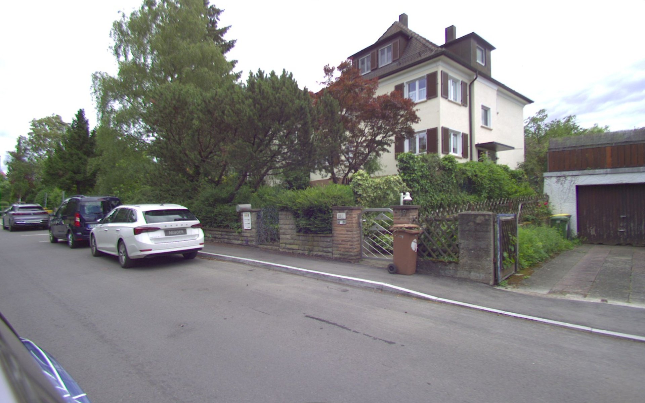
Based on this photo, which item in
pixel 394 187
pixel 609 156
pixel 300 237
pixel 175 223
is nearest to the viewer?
pixel 175 223

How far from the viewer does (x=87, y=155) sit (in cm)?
2553

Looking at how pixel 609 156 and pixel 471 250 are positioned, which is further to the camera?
pixel 609 156

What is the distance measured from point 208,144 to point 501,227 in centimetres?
1059

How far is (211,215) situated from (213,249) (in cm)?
187

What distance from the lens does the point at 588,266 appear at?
771 centimetres

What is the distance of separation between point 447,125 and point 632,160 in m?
7.74

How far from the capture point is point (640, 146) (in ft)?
34.7

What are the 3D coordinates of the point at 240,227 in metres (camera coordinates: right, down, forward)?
(-2.47, 0.84, 10.69)

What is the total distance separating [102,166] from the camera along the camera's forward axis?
20842 millimetres

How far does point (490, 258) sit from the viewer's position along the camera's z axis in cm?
580

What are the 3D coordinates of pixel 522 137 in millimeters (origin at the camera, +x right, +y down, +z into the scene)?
(14316, -4298, 23406)

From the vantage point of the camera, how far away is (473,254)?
6.01 metres

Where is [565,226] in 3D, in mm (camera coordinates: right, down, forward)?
(8083, 817, 10903)

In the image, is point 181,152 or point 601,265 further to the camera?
point 181,152

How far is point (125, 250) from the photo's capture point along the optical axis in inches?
297

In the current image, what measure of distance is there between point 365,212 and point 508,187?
9.13 meters

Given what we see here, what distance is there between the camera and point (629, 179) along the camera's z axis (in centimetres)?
1069

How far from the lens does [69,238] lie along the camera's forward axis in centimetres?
1176

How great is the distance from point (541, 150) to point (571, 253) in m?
17.4

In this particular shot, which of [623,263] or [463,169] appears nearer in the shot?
[623,263]

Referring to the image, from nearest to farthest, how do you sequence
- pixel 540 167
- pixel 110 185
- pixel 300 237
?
pixel 300 237 < pixel 540 167 < pixel 110 185

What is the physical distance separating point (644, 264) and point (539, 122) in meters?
37.3
